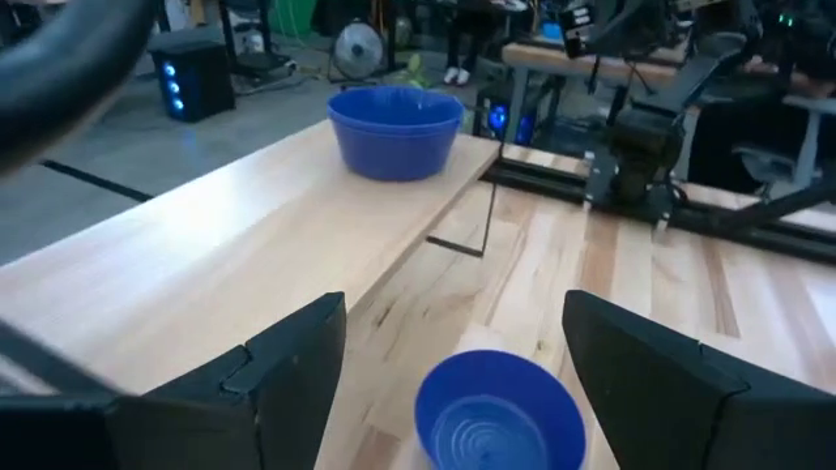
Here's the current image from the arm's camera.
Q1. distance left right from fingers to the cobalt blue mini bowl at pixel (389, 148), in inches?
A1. 1.4 in left

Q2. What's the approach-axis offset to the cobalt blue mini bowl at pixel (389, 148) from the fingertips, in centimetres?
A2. around 25.3 cm

